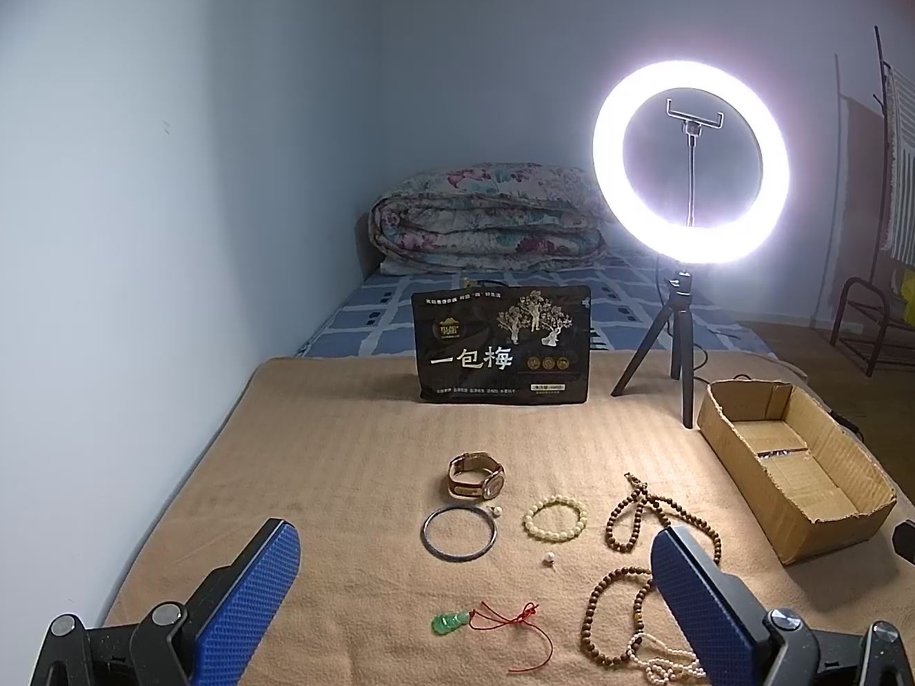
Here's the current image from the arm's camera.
### Estimate the distance that separates the black snack bag near x=487, y=344 and the gold watch near x=490, y=485.
21.7 cm

### In this picture, how far from the camera is the black snack bag?
Depth: 57.1 cm.

### Let's figure out how wide the black snack bag is.
Around 15.9 cm, I'd say.

### What size is the black snack bag along its longest edge?
It measures roughly 23.3 cm.

